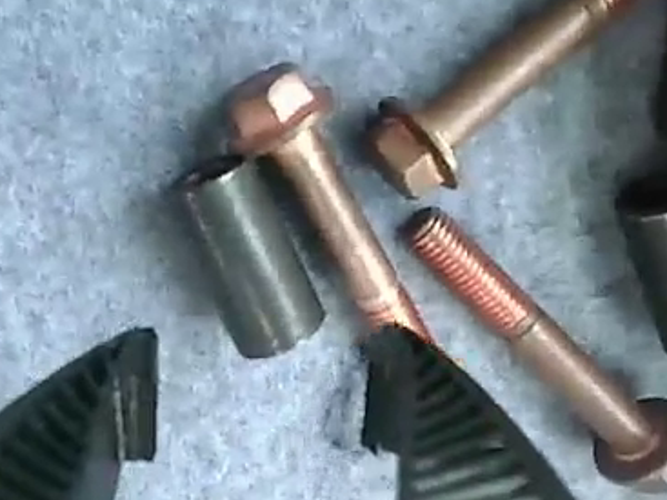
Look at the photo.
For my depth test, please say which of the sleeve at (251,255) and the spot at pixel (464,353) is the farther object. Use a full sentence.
Between the sleeve at (251,255) and the spot at pixel (464,353), the one lying at greater depth is the spot at pixel (464,353).

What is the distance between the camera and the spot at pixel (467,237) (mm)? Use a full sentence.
In this image, the depth of the spot at pixel (467,237) is roughly 169 mm.

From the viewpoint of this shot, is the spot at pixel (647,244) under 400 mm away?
yes

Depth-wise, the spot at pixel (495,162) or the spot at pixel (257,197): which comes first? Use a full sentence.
Comparing the spot at pixel (495,162) with the spot at pixel (257,197), the nearer to the camera is the spot at pixel (257,197).

